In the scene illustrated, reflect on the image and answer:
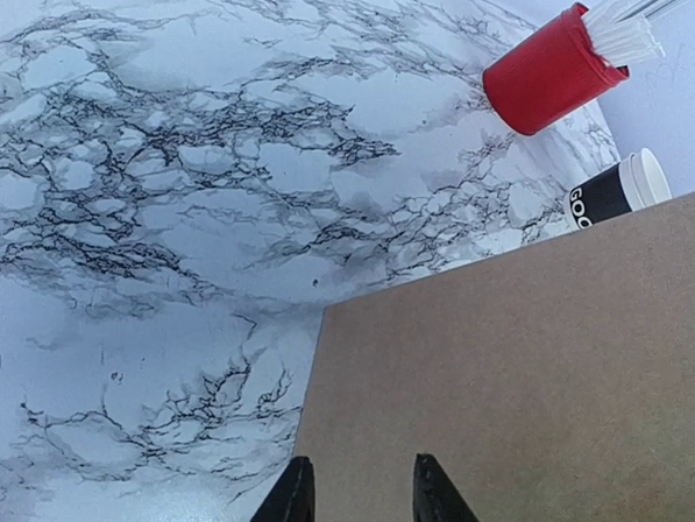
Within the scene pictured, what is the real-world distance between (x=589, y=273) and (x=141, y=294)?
229mm

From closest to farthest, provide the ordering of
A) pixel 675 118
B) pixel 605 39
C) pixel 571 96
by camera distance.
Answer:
1. pixel 605 39
2. pixel 571 96
3. pixel 675 118

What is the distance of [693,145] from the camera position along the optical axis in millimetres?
519

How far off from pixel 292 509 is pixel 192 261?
193mm

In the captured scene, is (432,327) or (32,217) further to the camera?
(32,217)

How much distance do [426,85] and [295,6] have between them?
15.8 cm

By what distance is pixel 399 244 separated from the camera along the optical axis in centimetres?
30.9

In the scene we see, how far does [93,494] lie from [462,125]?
44.6 centimetres

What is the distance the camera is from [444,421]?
0.140 meters

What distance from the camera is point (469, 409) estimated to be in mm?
131

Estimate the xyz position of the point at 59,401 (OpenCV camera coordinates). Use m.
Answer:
(-0.167, 0.080, 0.176)

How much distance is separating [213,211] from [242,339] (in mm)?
85

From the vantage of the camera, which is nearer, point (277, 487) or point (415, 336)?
point (277, 487)

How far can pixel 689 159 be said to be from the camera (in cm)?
53.0

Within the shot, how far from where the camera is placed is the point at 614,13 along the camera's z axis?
0.255 m

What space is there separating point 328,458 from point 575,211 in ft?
1.331

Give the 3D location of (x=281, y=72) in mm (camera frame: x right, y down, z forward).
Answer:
(-56, -157, 300)

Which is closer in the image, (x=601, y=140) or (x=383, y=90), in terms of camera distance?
(x=383, y=90)

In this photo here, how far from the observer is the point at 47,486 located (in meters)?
0.157

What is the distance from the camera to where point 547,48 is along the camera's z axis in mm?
344

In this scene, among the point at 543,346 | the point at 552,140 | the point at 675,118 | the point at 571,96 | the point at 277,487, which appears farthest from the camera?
the point at 675,118

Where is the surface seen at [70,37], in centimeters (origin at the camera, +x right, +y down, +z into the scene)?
(-21.9, -17.5, 22.2)

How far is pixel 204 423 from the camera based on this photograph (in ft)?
0.697
